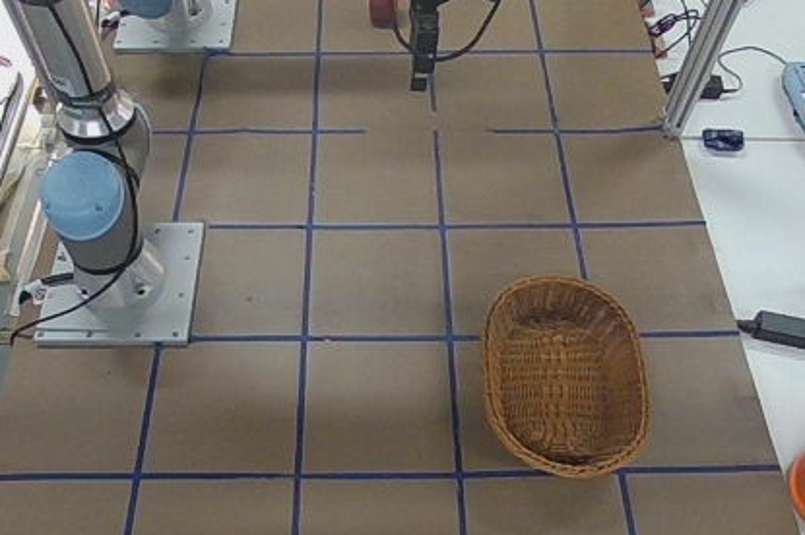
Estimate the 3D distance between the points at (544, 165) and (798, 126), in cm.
60.3
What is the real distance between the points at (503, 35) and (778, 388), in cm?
93.5
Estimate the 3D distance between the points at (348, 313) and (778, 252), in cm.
84.4
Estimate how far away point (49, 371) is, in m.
1.155
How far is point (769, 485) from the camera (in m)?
1.052
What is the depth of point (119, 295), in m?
1.163
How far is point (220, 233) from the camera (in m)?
1.299
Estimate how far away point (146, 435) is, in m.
1.097
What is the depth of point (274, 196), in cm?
134.4
